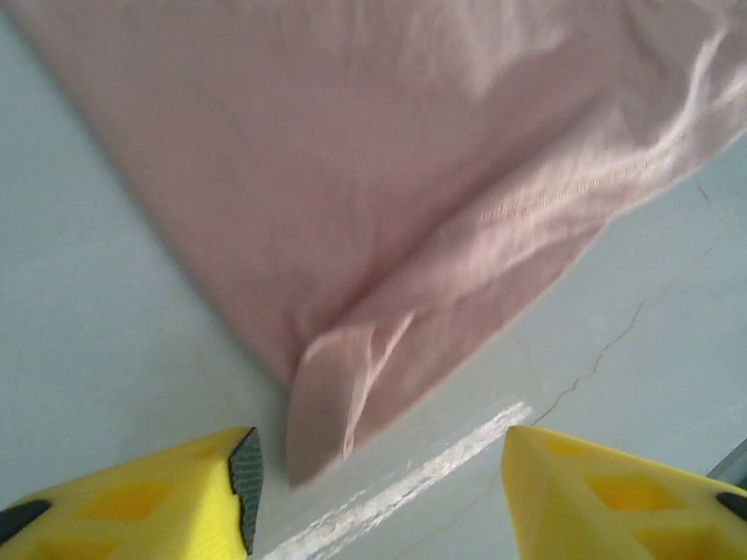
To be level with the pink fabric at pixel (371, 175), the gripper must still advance 0.109 meters.
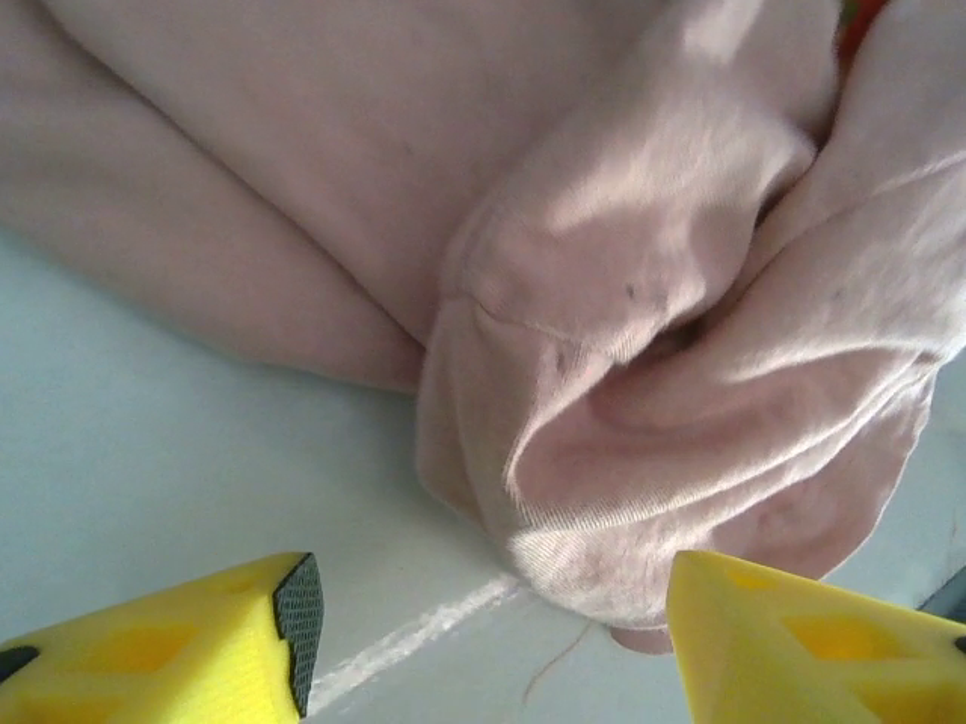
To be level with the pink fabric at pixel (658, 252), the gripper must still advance 0.034 meters.
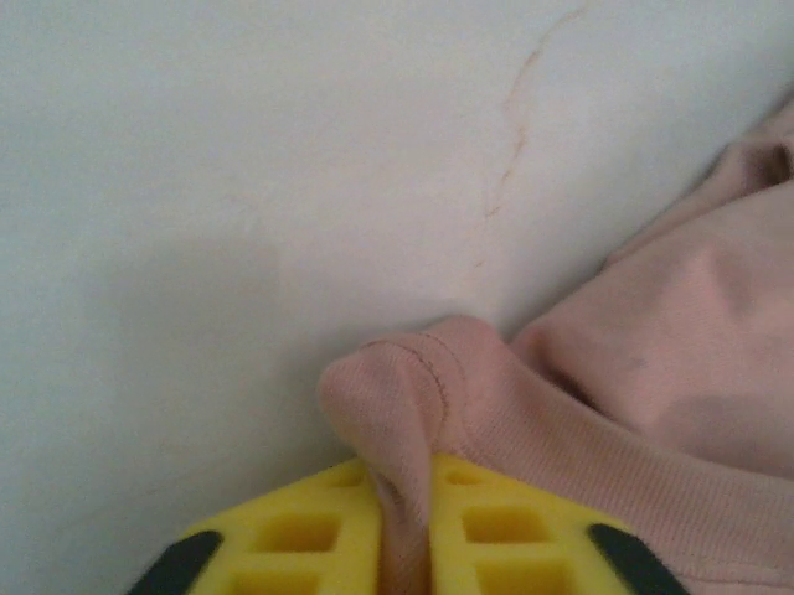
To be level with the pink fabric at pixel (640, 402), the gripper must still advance 0.014 meters.
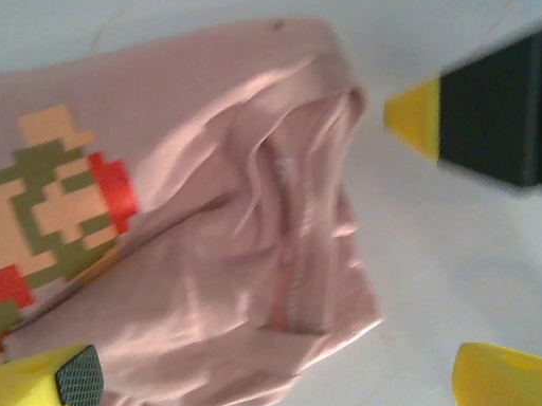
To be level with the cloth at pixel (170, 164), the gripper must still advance 0.126 meters.
